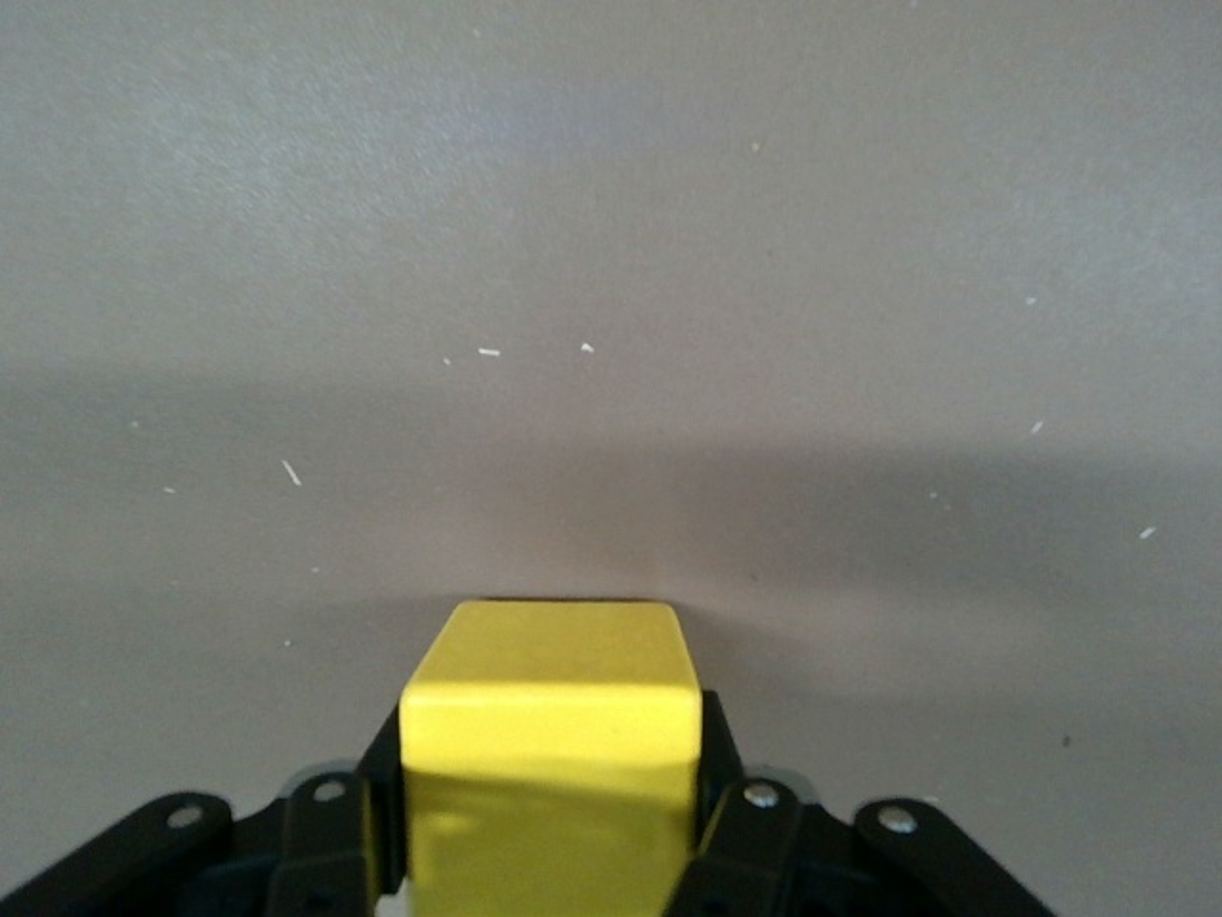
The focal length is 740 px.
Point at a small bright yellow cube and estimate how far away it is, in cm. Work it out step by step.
Pixel: (548, 715)
Endpoints: (403, 759), (697, 759)
Span in the image = 697 - 403 = 294 px
Real span: about 4.8 cm
Depth = focal length * real span / span in the image = 740 * 4.8 / 294 = 12.1 cm
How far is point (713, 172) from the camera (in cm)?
15.4
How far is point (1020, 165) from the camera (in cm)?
15.1
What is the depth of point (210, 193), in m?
0.160
